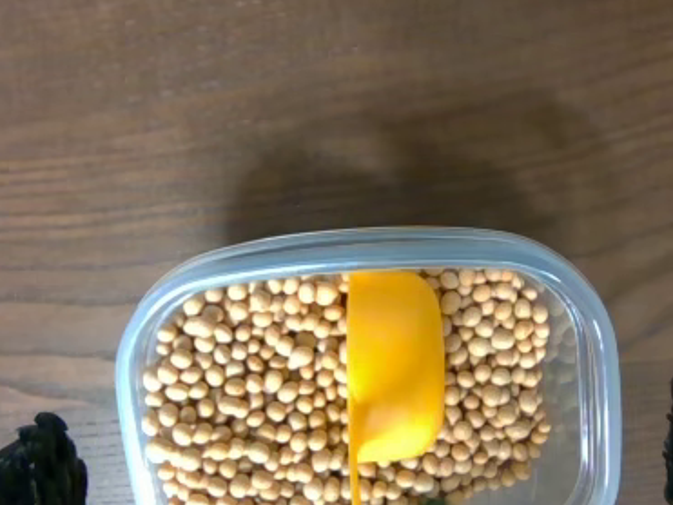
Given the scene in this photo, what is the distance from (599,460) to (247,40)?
20.4 cm

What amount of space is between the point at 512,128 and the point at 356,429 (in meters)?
0.137

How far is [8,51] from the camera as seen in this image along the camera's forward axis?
0.250m

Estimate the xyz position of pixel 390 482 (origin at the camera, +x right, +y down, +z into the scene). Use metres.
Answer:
(0.020, 0.084, 0.217)

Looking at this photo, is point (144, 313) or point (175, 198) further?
point (175, 198)

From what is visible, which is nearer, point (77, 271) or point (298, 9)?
point (298, 9)

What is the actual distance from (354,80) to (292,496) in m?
0.162

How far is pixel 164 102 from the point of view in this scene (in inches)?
9.83

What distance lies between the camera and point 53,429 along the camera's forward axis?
90 millimetres

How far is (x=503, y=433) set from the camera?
0.218 m

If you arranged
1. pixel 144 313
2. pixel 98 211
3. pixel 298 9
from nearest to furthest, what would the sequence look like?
pixel 144 313 < pixel 298 9 < pixel 98 211

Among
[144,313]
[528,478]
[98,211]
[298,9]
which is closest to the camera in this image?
[144,313]

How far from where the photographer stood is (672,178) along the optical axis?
0.241 metres

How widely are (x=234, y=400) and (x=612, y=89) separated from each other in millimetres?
191

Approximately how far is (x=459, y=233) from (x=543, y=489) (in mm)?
102

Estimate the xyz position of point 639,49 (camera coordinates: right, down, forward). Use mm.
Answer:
(123, -82, 233)

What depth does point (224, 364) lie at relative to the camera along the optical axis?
0.200 meters

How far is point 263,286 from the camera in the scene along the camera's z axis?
0.199 m

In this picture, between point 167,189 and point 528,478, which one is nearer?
point 528,478

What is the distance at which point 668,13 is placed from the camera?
23.0 cm

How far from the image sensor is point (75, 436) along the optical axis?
0.280 metres

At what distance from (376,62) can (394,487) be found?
166 mm

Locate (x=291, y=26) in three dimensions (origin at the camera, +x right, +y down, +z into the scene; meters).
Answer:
(-0.019, -0.093, 0.241)
